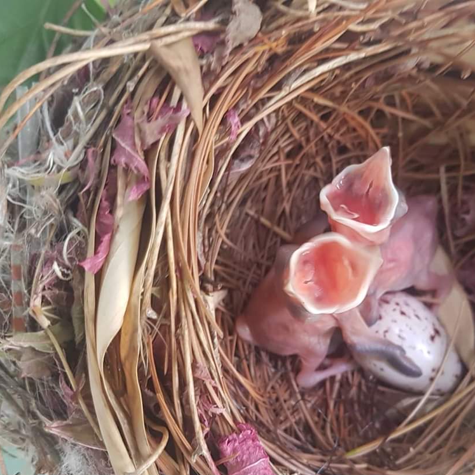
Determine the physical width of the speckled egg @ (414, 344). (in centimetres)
1.7 cm
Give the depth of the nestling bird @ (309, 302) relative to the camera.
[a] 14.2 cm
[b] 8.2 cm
a
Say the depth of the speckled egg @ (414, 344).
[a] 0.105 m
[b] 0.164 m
b
